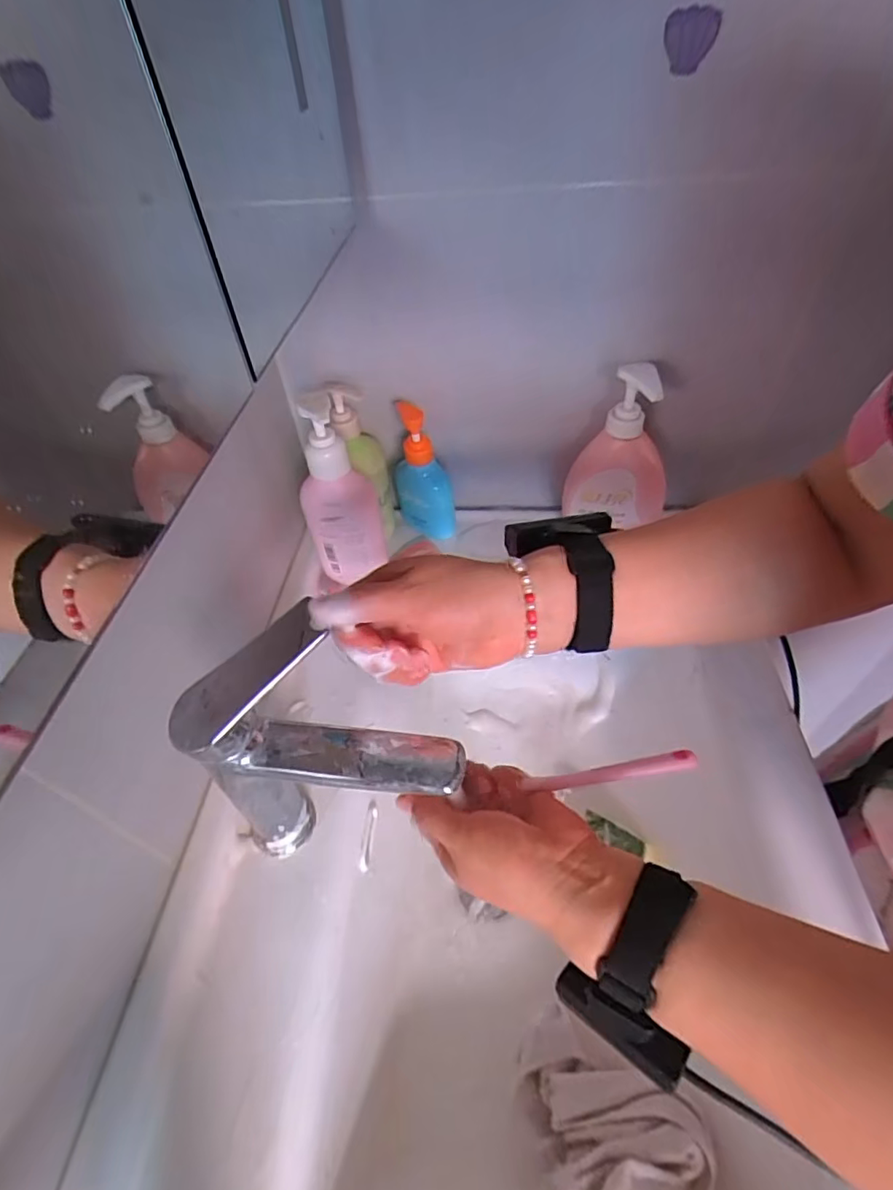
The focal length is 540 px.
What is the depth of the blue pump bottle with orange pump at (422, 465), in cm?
63.4
